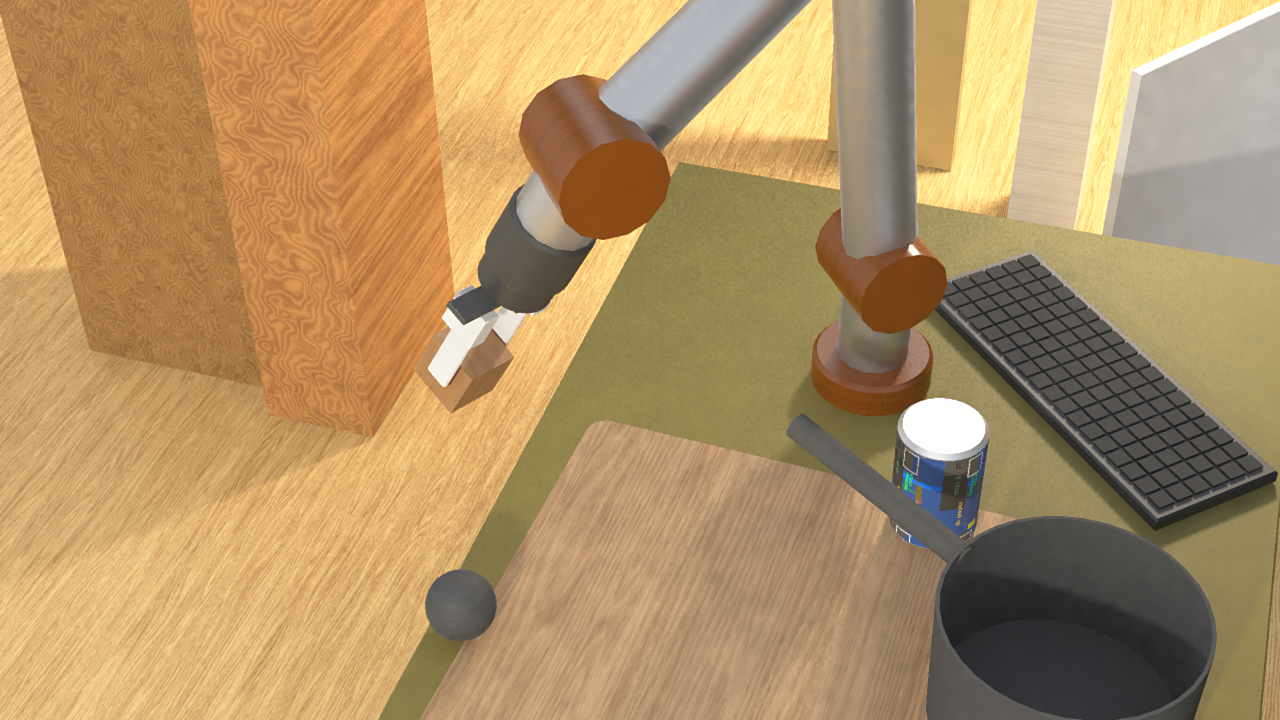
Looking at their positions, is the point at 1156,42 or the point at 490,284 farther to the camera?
the point at 1156,42

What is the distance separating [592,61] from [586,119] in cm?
223.5

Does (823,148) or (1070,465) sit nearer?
(1070,465)

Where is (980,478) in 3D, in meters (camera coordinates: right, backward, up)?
(0.277, -1.527, -0.097)

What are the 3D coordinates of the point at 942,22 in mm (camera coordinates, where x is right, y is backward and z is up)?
(491, -3044, 548)

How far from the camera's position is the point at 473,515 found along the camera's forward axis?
8.541ft

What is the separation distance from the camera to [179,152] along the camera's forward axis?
2559mm

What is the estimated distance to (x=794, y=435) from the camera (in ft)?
4.832

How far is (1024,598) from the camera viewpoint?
1482 millimetres

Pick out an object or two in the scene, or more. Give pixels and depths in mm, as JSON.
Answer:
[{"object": "ball", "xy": [460, 605], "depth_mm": 1457}, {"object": "keyboard", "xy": [1101, 391], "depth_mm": 1686}]

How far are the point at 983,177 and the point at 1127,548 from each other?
1854mm

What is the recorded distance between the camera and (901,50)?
146.3cm

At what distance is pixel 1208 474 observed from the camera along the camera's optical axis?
63.11 inches

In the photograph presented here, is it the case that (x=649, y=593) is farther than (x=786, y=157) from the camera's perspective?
No

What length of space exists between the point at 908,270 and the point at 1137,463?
261mm

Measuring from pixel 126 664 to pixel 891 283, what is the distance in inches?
50.22

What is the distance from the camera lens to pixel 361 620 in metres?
2.458

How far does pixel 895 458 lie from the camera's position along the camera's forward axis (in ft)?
5.042
